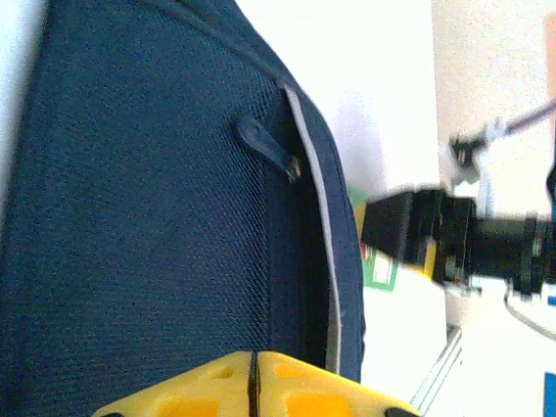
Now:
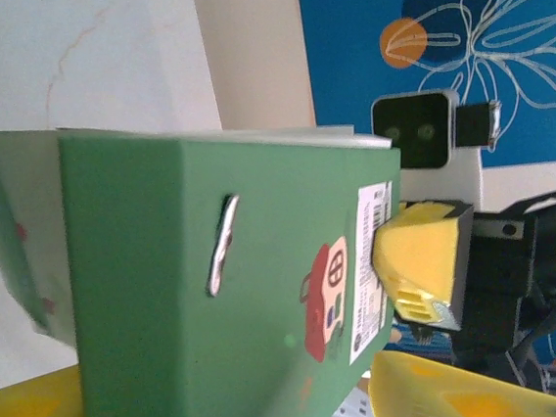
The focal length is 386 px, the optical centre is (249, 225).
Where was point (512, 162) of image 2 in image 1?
out of view
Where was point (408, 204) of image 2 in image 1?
out of view
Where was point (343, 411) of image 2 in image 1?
out of view
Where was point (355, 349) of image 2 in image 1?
out of view
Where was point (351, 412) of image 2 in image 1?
out of view
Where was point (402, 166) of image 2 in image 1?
out of view
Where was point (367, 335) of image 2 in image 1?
out of view
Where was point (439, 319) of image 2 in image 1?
out of view
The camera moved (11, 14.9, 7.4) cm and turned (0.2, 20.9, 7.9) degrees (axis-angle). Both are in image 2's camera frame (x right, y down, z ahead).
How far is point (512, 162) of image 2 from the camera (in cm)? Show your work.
Same point in image 1: out of view, so can't triangulate
Depth ≈ 53.7 cm
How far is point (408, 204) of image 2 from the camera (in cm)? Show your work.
Same point in image 1: out of view, so can't triangulate
Depth ≈ 20.9 cm
